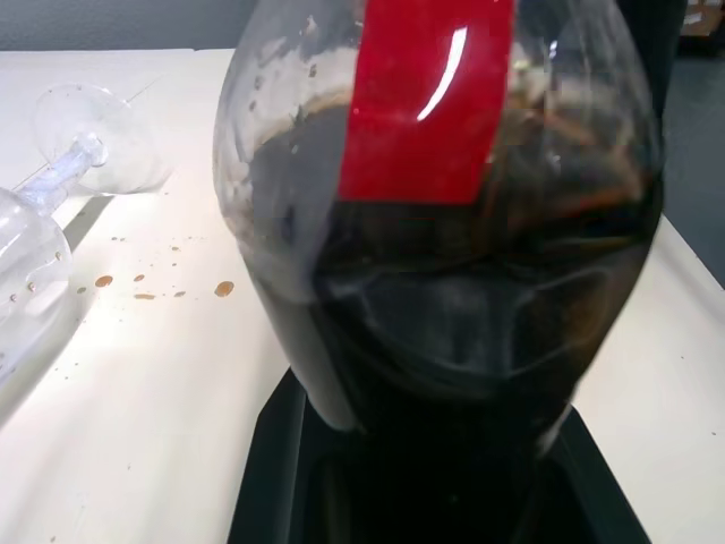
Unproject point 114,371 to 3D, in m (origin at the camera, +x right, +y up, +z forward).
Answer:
(-0.105, -0.041, 0.186)

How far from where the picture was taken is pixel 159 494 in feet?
0.486

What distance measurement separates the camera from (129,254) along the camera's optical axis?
0.808 ft

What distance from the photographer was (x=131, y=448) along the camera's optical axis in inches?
6.34

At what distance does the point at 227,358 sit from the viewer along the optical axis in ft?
0.627

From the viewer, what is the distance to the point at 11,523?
5.61 inches

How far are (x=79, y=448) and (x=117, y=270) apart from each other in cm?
10.4

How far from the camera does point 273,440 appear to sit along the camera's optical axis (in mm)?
68

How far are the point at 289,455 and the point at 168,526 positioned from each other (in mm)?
106

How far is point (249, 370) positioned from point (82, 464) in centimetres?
6.7

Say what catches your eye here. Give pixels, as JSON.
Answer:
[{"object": "dark drink", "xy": [452, 330]}]

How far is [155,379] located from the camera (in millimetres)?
183

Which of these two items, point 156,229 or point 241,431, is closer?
point 241,431

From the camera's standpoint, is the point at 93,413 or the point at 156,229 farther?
the point at 156,229

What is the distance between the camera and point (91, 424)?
0.551 feet

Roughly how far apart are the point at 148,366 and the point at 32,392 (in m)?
0.045

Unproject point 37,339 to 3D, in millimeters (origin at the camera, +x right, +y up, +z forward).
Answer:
(-141, -29, 190)
